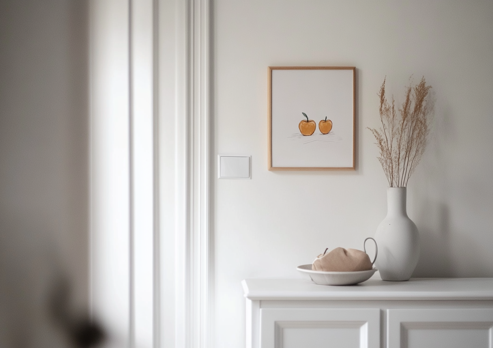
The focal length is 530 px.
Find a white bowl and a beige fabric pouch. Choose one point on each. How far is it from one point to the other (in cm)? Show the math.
White bowl: at (334, 276), depth ≈ 165.3 cm
Beige fabric pouch: at (342, 261), depth ≈ 166.8 cm
Difference across the image ≈ 5.2 cm
Depth difference = 166.8 - 165.3 = 1.5 cm
Total distance = √(difference across the image² + depth difference²) = √(5.2² + 1.5²) = 5.4 cm
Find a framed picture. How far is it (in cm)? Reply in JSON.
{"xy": [311, 117], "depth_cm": 189.6}
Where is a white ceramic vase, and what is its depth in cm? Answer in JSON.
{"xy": [397, 239], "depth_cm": 176.8}
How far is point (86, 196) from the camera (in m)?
1.796
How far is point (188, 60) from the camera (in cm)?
187.5
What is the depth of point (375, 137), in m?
1.908
